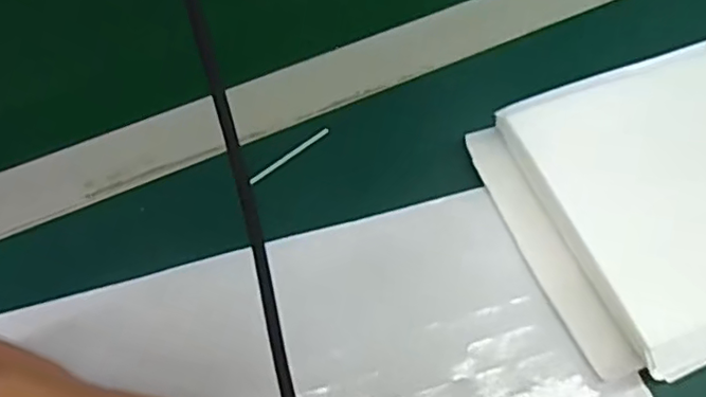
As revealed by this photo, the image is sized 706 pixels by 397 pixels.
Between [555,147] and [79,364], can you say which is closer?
[79,364]

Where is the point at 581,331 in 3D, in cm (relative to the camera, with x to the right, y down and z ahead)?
(11.9, 6.9, 36.8)

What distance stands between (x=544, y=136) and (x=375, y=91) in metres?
0.107

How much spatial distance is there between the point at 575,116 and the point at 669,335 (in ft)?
0.412

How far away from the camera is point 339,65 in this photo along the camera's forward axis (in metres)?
0.422

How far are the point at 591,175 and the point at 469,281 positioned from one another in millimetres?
90

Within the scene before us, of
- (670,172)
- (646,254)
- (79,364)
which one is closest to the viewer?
(79,364)

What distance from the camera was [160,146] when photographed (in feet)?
1.239

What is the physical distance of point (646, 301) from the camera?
13.43 inches

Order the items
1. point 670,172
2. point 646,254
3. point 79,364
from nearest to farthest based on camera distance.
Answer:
point 79,364 < point 646,254 < point 670,172

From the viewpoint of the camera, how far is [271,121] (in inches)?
15.91

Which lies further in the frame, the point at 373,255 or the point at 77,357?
the point at 373,255

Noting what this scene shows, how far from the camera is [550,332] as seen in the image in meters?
0.366

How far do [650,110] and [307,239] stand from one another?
222mm

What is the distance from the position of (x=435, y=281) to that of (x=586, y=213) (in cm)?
8.7

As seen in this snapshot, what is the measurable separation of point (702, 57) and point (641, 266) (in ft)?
0.502

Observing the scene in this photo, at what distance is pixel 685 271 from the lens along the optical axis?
35.9 cm

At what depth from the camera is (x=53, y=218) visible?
1.144 ft

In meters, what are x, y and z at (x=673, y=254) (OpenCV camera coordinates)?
(0.163, 0.027, 0.362)

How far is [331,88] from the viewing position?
0.416 m

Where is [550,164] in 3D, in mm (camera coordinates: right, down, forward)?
(107, -20, 370)

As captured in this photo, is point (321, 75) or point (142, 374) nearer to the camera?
point (142, 374)

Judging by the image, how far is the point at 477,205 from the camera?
0.390 meters
